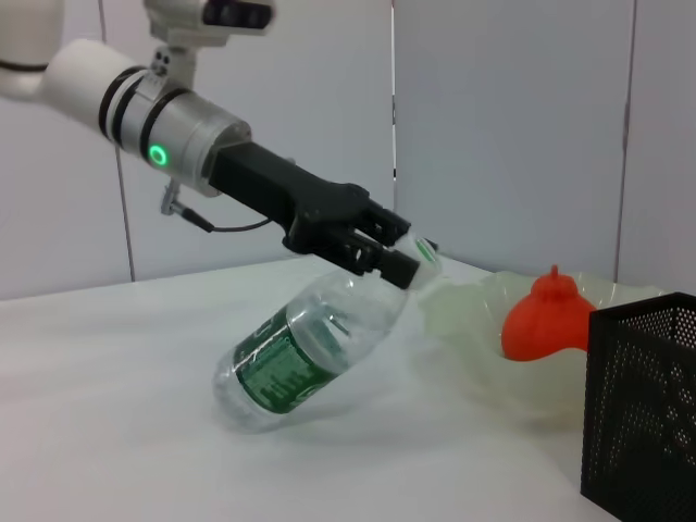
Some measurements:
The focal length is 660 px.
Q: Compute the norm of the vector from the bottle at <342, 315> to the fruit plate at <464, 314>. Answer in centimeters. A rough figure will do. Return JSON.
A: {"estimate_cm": 20}
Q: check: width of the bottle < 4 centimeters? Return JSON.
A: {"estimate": false}
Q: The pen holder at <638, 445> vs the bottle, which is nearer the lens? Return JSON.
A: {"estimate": "pen holder"}
